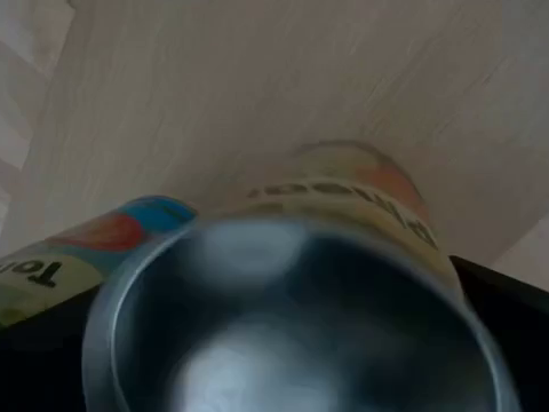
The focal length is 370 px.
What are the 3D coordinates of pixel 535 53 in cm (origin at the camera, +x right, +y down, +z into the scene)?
(8.5, -5.0, 11.7)

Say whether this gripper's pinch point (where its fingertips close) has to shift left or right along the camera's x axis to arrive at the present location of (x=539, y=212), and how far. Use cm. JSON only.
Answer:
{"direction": "right", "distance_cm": 8.1}

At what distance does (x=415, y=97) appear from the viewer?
130 millimetres

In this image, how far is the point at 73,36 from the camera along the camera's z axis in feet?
0.529

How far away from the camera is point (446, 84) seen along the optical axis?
12.6cm

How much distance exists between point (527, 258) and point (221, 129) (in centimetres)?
15.1

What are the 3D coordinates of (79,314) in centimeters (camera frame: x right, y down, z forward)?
(-3.5, 1.9, 6.7)

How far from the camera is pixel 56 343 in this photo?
2.23 inches

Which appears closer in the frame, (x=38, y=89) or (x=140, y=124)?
(x=140, y=124)

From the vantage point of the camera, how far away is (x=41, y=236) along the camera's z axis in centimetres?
19.8

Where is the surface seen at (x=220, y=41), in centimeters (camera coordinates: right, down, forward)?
(-2.1, -6.3, 14.3)

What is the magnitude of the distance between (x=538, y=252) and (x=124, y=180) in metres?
0.194

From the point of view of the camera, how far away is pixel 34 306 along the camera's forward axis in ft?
0.317

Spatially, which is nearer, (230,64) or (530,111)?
(530,111)

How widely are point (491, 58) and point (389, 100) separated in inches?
1.37

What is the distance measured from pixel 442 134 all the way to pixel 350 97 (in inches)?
1.39

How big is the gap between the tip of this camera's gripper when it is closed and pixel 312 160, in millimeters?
50

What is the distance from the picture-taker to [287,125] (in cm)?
14.4

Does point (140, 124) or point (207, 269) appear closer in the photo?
point (207, 269)

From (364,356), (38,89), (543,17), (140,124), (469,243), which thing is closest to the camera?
(364,356)

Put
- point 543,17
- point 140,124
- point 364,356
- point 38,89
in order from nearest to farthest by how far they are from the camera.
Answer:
point 364,356 < point 543,17 < point 140,124 < point 38,89

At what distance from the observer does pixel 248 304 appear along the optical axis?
2.68 inches

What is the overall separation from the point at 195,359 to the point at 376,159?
0.318ft

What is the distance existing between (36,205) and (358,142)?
0.166 metres

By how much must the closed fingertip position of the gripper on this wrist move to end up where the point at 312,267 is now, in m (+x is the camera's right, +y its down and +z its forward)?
(-0.006, -0.009, -0.043)

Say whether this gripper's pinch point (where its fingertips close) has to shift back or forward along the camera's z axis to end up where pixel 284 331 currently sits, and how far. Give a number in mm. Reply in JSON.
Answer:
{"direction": "back", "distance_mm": 41}

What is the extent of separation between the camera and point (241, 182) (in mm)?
156
